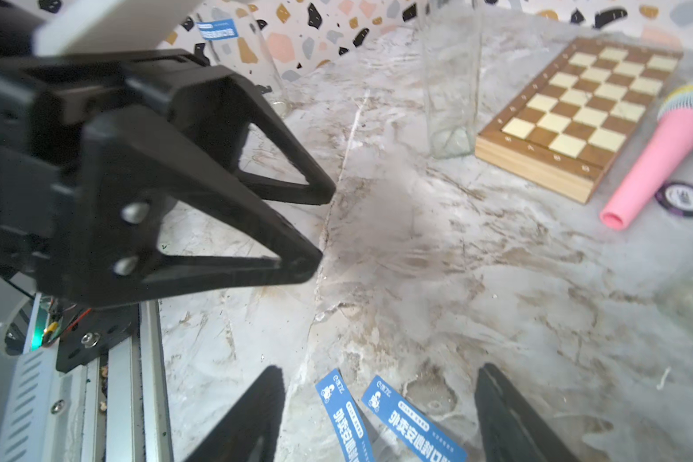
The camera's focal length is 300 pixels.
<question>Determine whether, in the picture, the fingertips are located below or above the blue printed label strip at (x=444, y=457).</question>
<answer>above</answer>
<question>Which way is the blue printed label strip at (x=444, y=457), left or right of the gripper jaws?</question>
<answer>right</answer>
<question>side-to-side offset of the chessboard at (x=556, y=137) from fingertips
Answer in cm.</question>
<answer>17.6 right</answer>
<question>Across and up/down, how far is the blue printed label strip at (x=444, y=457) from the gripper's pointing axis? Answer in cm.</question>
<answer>3.9 right, 12.5 down</answer>
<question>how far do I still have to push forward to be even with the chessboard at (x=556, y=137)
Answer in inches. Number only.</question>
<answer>9.4</answer>
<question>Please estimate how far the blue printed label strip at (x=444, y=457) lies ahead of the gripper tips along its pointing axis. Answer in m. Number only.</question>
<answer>0.041</answer>
